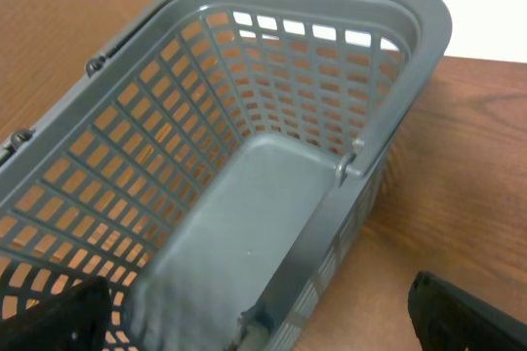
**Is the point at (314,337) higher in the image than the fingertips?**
No.

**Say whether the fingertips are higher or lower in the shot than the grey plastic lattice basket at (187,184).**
Lower.

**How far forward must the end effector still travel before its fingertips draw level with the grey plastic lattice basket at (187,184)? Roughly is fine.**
13 inches.

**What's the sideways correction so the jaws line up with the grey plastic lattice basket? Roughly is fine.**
Left: 4 inches.

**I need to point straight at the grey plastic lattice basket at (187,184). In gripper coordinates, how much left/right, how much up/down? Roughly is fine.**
Left: 4 inches, down: 6 inches.

